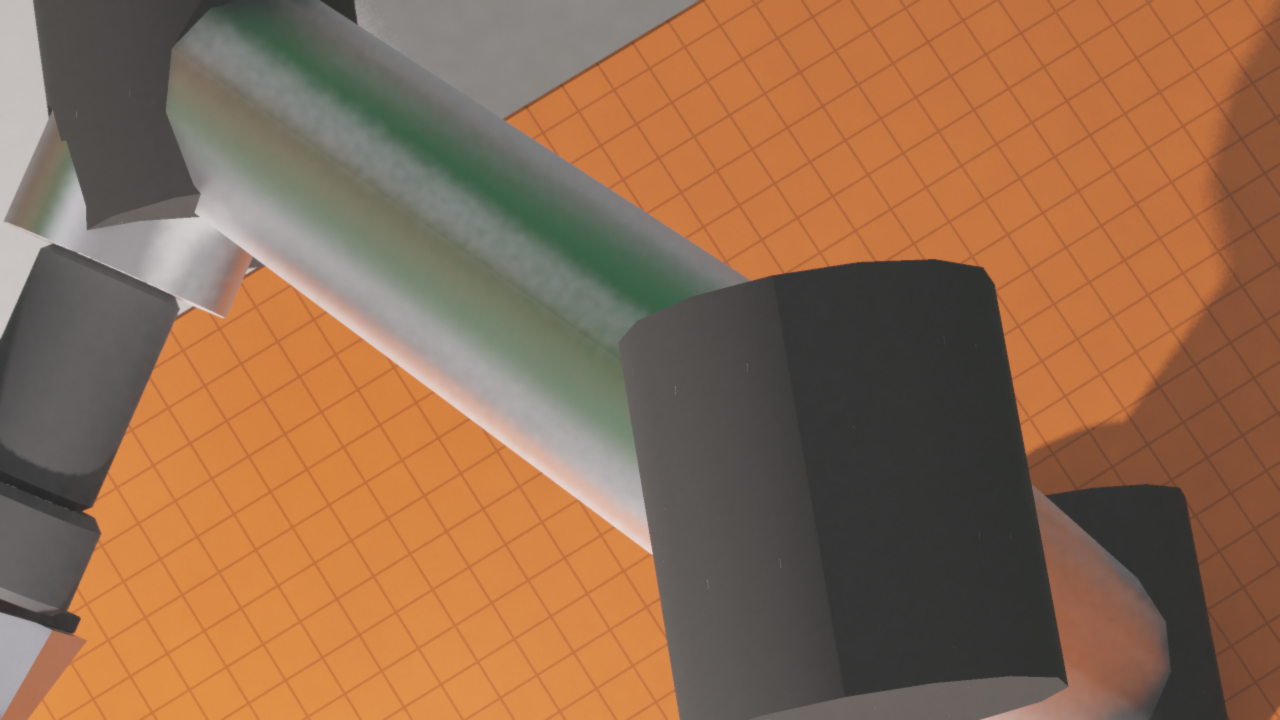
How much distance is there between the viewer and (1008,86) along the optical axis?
1.67 m

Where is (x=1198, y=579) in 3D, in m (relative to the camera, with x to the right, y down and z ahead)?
(0.196, 0.077, 1.474)

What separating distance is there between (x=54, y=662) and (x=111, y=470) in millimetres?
277

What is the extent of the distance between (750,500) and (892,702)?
63mm

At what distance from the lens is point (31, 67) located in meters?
2.47

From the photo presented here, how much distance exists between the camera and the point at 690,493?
1072 millimetres

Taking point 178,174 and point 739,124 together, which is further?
point 739,124

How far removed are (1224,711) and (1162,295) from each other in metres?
0.23

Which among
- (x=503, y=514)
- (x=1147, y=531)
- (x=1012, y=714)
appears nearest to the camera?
(x=1012, y=714)

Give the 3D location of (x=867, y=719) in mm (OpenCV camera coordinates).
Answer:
(59, 93, 1090)

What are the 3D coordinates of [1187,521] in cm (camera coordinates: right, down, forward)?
(19.3, 5.7, 147.9)

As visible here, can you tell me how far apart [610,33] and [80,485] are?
119.4 cm

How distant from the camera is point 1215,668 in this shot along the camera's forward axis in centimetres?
146.7

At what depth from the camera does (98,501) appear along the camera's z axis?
163.3 centimetres

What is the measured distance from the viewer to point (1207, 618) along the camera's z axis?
4.853ft

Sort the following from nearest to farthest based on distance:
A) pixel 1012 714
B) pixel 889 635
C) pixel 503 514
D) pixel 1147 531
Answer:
pixel 889 635, pixel 1012 714, pixel 1147 531, pixel 503 514

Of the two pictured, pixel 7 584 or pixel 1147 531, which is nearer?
pixel 7 584

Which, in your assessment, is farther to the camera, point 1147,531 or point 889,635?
point 1147,531

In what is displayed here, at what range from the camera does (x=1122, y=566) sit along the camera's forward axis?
140.6cm

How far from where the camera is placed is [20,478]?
1304mm

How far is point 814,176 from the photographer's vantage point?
1.66 meters

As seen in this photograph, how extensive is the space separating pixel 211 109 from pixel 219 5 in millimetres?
41

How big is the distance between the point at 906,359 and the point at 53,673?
0.41 m
